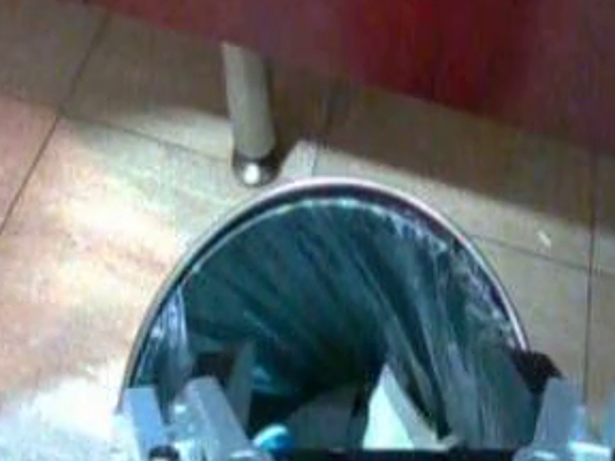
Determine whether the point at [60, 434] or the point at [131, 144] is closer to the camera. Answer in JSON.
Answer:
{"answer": "point at [60, 434]"}
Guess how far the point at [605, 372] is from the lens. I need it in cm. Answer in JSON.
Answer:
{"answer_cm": 66.4}
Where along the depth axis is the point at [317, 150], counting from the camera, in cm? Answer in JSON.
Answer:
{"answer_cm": 78.2}
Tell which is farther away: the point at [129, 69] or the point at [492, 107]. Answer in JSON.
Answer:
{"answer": "point at [129, 69]"}
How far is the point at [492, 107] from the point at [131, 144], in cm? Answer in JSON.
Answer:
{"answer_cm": 45.0}
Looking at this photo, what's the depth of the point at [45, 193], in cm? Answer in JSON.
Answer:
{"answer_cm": 79.0}
